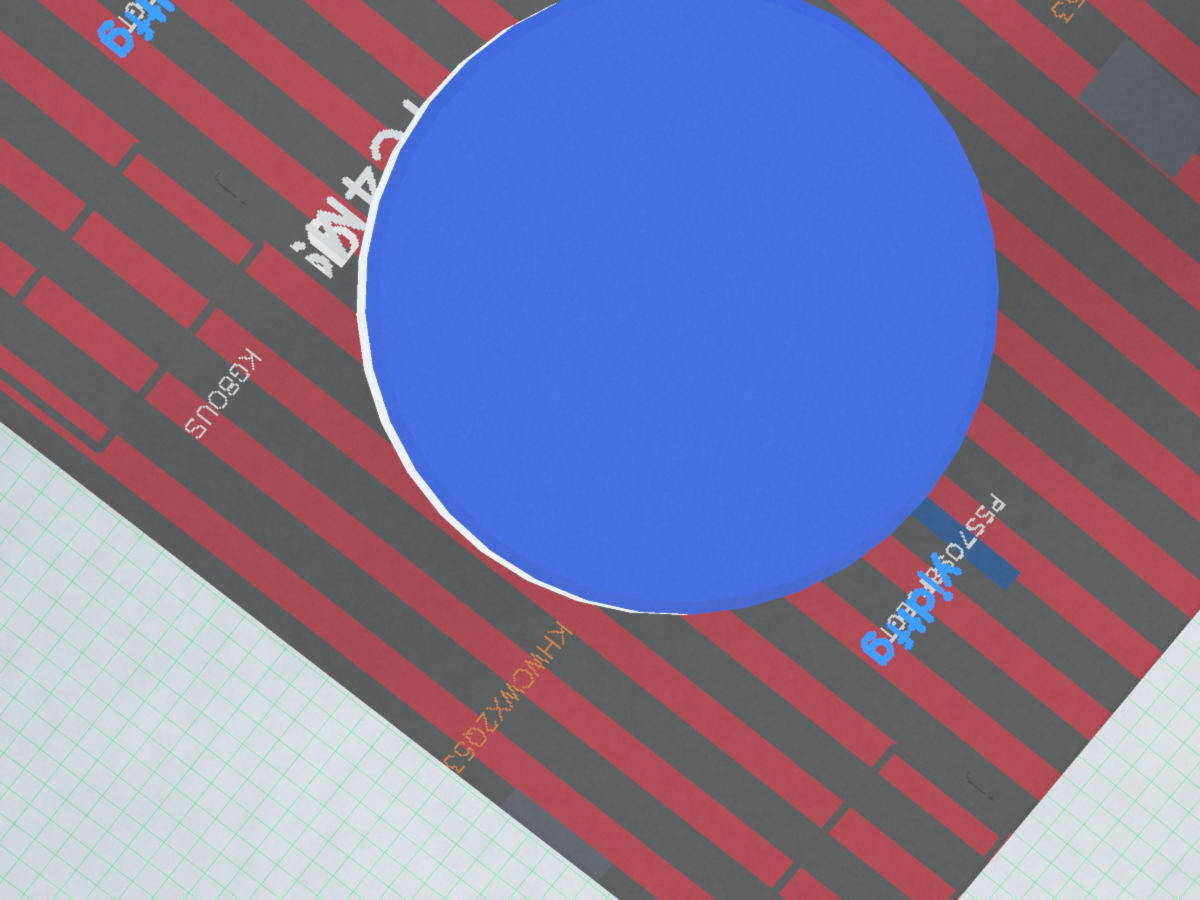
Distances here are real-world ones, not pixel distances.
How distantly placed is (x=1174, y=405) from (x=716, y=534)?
0.592 feet

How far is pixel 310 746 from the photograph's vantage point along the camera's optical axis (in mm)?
994

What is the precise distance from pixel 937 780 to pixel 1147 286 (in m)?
0.12

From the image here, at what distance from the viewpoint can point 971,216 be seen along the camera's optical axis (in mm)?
188

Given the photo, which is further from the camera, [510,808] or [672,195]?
[510,808]

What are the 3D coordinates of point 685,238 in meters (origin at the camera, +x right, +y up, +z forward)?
(0.011, 0.027, 0.188)

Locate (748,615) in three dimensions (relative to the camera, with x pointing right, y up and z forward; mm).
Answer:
(33, -37, 332)

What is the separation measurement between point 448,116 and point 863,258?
2.17 inches

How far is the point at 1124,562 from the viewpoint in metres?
0.33

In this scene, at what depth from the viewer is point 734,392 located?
7.46 inches

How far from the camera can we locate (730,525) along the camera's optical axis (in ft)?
0.63

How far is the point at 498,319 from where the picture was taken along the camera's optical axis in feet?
0.62

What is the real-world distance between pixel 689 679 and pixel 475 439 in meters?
0.16

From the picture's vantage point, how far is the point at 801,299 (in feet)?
0.62

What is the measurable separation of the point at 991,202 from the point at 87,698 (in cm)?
81.7

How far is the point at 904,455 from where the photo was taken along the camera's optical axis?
0.19 m

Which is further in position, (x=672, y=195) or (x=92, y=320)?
(x=92, y=320)

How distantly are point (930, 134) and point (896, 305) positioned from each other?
0.02 metres

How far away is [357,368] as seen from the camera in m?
0.33

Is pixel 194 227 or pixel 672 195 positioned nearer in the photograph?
pixel 672 195

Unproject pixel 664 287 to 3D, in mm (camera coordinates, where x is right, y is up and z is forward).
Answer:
(8, 21, 188)
